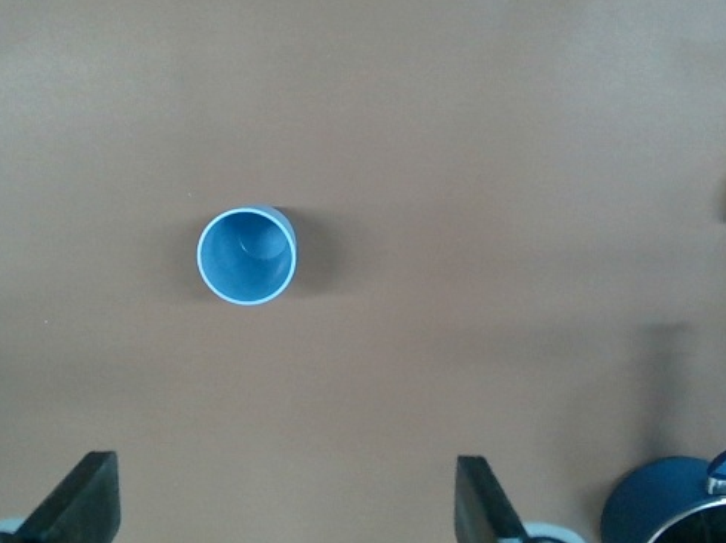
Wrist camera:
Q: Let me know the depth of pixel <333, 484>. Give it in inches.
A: 24
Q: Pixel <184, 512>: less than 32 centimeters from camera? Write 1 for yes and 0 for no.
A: 0
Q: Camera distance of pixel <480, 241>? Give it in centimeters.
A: 56
